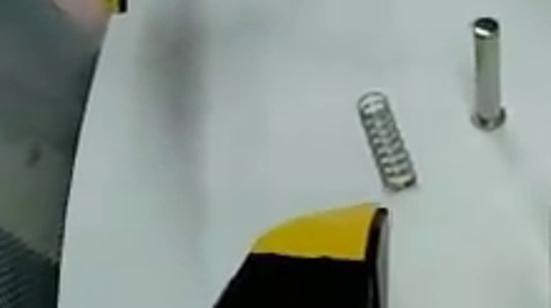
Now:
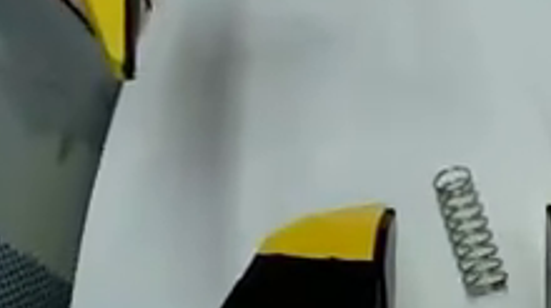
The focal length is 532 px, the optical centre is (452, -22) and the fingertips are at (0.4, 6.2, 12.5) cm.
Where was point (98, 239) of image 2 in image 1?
[80, 216]
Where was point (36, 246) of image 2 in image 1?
[25, 227]
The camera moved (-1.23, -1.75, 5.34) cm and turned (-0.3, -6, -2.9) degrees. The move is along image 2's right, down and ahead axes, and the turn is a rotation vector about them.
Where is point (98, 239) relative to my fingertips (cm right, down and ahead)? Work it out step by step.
Same point in image 1: (80, 216)
Lens distortion: too large to triangulate
Estimated depth ≈ 17.6 cm
Right of the camera ≈ -15.7 cm
Down from the camera ≈ 11.6 cm
Offset = (right, down, depth) − fingertips = (-15.7, 11.6, 17.6) − (0.4, 6.2, 12.5) = (-16.1, 5.4, 5.1) cm
Is that point where the fingertips would close? no
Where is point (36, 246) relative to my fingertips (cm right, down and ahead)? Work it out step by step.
Same point in image 1: (25, 227)
Lens distortion: too large to triangulate
Estimated depth ≈ 16.0 cm
Right of the camera ≈ -18.7 cm
Down from the camera ≈ 12.1 cm
Offset = (right, down, depth) − fingertips = (-18.7, 12.1, 16.0) − (0.4, 6.2, 12.5) = (-19.1, 5.9, 3.5) cm
Is that point where the fingertips would close? no
